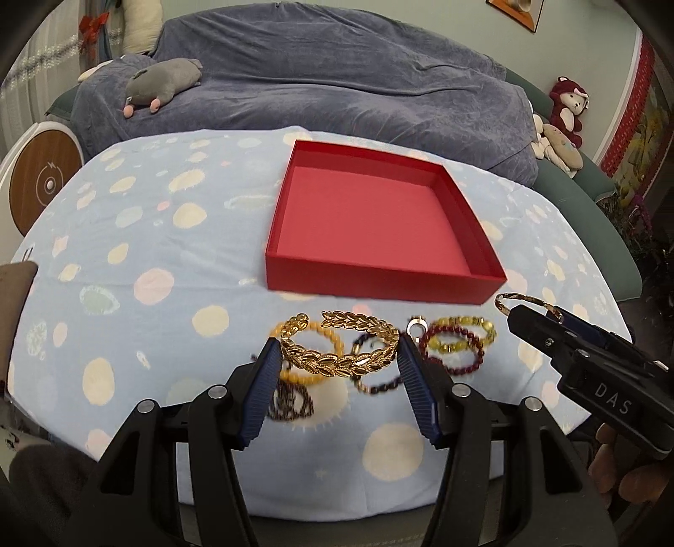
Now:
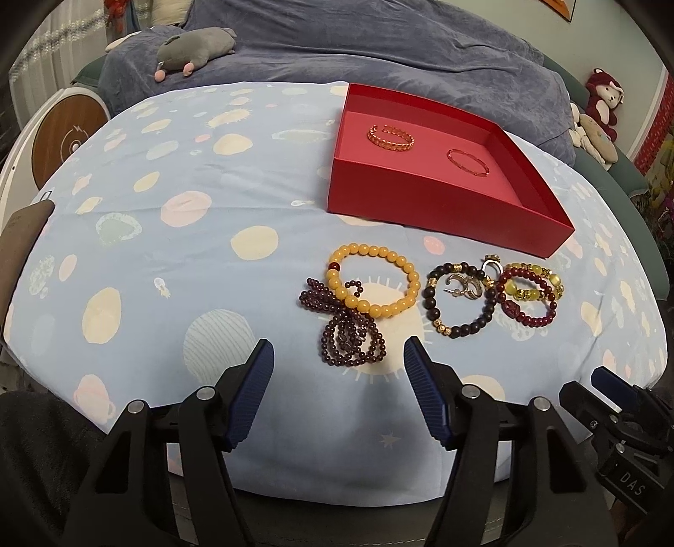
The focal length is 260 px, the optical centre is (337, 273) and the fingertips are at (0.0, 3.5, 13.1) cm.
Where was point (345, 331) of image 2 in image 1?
[282, 394]
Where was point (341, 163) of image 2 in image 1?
[272, 256]
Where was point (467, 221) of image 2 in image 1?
[395, 288]
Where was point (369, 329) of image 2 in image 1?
[300, 393]
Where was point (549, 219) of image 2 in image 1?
[477, 277]
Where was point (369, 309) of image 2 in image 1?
[298, 379]
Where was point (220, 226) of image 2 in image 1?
[183, 305]
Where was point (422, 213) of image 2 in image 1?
[352, 286]
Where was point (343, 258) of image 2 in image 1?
[280, 334]
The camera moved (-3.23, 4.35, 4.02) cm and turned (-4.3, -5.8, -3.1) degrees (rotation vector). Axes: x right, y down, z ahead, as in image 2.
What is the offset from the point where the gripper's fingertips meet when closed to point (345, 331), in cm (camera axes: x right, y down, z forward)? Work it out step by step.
Same point in image 1: (282, 394)
Lens distortion: too large to triangulate
Depth: about 14.6 cm
Right of the camera = (x - centre x) * depth / focal length = (345 - 337) * 14.6 / 260 = 0.4 cm
Down from the camera = (y - centre y) * depth / focal length = (331 - 273) * 14.6 / 260 = 3.3 cm
From the fingertips = (right, down, depth) - fingertips = (0.4, 3.3, 14.6) - (0.0, 3.5, 13.1) = (0.4, -0.2, 1.5) cm
Between the fingers? no
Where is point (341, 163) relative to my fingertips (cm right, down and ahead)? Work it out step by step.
Same point in image 1: (272, 256)
Lens distortion: too large to triangulate
Depth: about 16.2 cm
Right of the camera: about 0.2 cm
Down from the camera: about -7.4 cm
From the fingertips = (right, down, depth) - fingertips = (0.2, -7.4, 16.2) - (0.0, 3.5, 13.1) = (0.2, -10.9, 3.1) cm
Between the fingers? no
